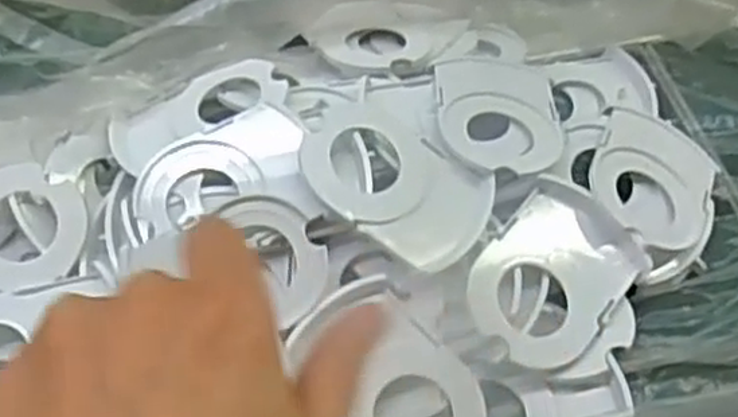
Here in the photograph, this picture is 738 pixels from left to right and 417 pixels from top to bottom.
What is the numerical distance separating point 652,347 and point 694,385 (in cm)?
2.2

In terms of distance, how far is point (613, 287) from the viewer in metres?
0.362

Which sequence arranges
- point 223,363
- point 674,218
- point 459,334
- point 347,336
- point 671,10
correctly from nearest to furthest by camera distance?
point 223,363
point 347,336
point 459,334
point 674,218
point 671,10

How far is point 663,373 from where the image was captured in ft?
1.179

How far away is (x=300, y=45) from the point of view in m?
0.431

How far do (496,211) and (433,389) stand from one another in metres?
0.079

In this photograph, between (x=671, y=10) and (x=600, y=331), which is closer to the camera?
(x=600, y=331)

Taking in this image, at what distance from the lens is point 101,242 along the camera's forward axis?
36.8cm

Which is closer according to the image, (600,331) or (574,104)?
(600,331)

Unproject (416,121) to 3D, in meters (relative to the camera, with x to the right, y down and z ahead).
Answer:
(0.021, -0.038, 0.389)

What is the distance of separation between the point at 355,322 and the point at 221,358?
0.062 metres

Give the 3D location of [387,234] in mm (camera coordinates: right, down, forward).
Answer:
(7, 10, 353)

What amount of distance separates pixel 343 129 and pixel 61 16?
164 mm

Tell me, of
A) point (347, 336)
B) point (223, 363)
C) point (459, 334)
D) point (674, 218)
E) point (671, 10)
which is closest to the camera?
point (223, 363)

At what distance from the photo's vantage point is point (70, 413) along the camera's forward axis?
0.193 metres

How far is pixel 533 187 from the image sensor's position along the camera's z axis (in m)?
0.371

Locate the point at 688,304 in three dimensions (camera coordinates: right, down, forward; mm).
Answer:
(133, 40, 370)

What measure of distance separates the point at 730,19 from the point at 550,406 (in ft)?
0.693

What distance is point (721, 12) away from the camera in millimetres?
423

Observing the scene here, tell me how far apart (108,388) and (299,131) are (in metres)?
0.182

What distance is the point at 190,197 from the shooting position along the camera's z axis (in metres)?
0.358

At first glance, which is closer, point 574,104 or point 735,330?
point 735,330

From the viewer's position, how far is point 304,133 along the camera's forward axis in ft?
1.167
